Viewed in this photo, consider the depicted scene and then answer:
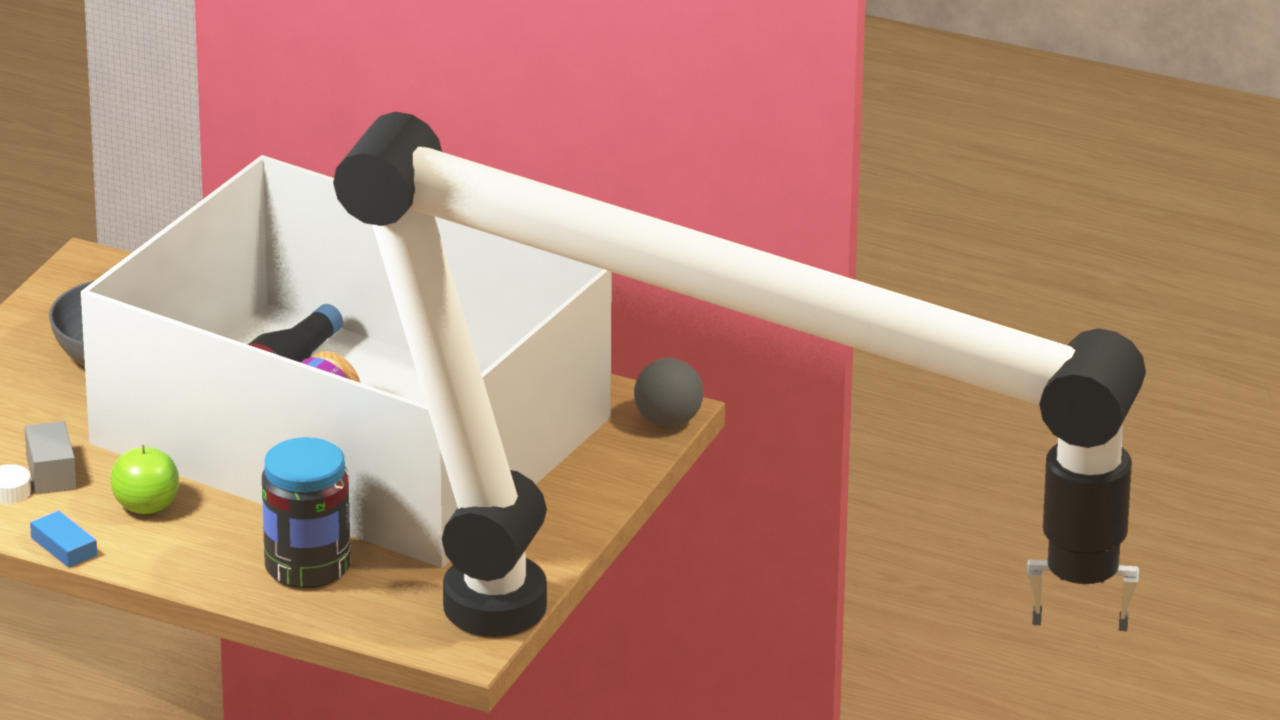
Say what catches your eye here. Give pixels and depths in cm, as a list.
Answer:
- jar (306, 512): 485.7 cm

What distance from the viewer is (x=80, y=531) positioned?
4950 mm

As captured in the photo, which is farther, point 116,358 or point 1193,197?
point 1193,197

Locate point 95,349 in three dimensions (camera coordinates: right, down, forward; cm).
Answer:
(-51.3, -1.0, 504.6)

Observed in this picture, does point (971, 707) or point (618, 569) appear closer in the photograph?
point (618, 569)

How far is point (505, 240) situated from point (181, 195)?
144.3 cm

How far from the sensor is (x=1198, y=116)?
23.954 feet

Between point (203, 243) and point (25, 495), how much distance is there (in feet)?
1.063

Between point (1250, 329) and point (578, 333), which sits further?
point (1250, 329)

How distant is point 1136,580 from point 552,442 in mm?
683

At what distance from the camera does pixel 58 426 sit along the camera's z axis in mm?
5067

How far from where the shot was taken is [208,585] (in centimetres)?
491.2

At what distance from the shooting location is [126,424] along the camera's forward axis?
5071 millimetres

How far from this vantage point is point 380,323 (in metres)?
5.253

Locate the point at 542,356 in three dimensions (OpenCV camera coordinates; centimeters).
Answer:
(-9.1, -0.3, 499.4)

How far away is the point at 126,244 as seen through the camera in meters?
6.567

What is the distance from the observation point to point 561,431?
5073mm

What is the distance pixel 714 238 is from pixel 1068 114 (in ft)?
9.060
